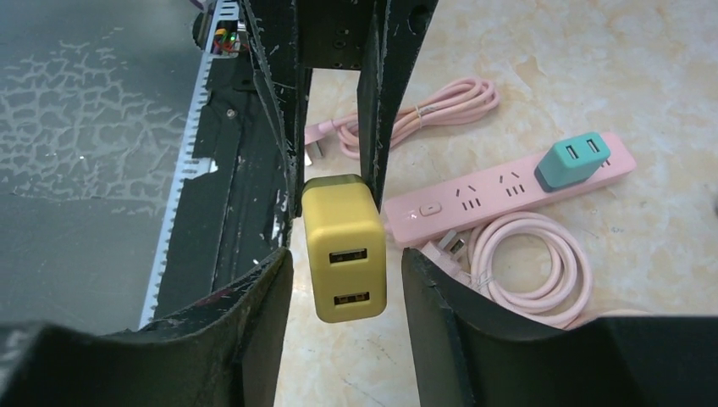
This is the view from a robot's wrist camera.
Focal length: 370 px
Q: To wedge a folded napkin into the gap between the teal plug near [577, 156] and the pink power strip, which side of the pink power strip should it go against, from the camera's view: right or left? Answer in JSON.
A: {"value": "right"}
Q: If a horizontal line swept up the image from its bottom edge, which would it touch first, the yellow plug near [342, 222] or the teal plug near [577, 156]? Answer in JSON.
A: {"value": "the yellow plug"}
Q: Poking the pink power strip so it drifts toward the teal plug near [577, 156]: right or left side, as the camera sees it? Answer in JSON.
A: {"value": "left"}
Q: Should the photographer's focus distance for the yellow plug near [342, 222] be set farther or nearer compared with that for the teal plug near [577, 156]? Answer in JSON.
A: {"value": "nearer"}
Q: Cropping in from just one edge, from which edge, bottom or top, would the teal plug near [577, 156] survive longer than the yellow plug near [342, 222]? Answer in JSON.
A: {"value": "bottom"}
